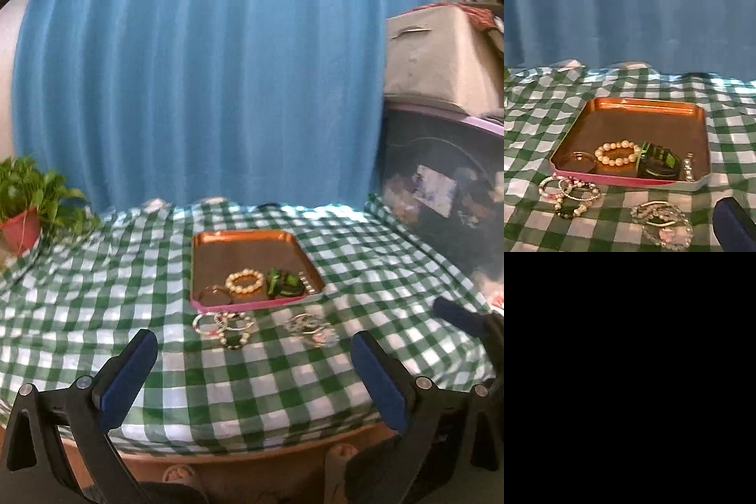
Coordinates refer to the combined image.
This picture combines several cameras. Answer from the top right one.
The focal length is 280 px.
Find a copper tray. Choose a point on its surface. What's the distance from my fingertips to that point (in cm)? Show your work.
Where the fingertips would meet: pixel (598, 195), depth ~ 12.9 cm
Copper tray: pixel (643, 118), depth ~ 56.8 cm
Ahead = object depth - fingertip depth = 56.8 - 12.9 = 43.9 cm
Right of the fingertips ~ 9.5 cm
Down from the fingertips ~ -3.6 cm
Straight-line distance = sqrt(ahead**2 + right**2 + down**2) = sqrt(43.9**2 + 9.5**2 + (-3.6)**2) = 45.1 cm
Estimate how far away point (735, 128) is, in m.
0.49
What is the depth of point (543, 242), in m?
0.32
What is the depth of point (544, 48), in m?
0.82
